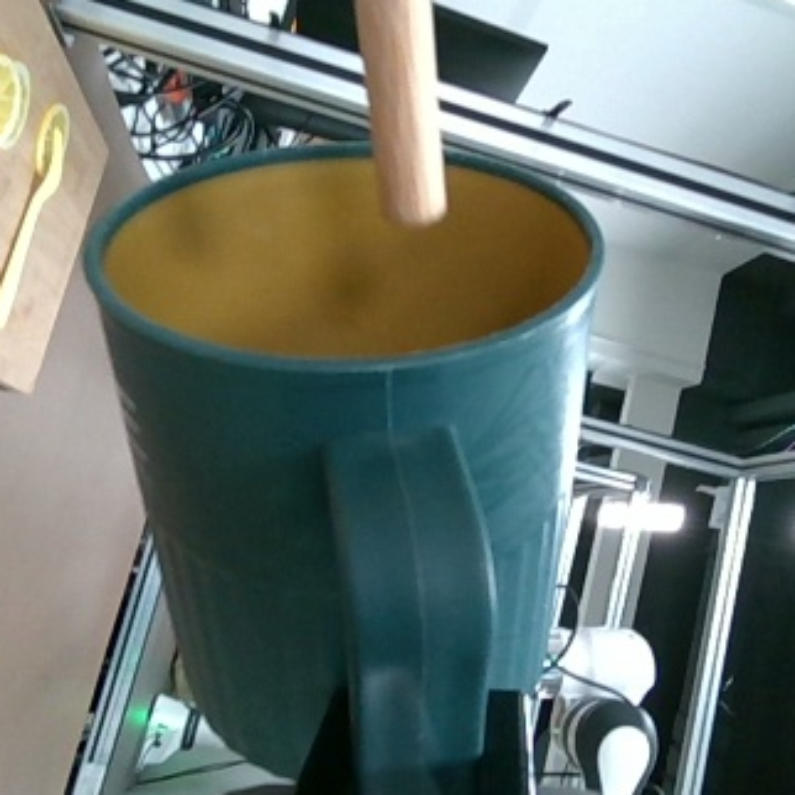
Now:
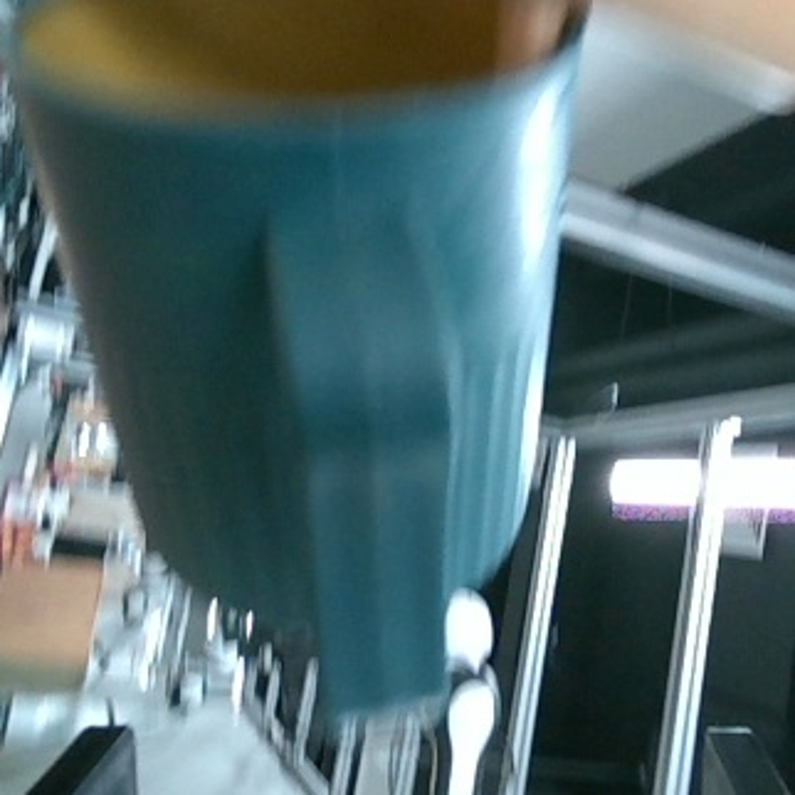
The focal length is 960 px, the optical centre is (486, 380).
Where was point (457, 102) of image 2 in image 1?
moved
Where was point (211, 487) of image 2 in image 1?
moved
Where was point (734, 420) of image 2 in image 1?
out of view
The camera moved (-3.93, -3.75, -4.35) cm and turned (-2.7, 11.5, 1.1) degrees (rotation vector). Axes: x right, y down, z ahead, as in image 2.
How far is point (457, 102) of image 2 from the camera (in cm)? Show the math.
Same point in image 1: it moved, so can't triangulate
Estimated depth ≈ 13.0 cm
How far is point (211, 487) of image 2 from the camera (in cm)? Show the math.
Same point in image 1: it moved, so can't triangulate
Estimated depth ≈ 15.7 cm
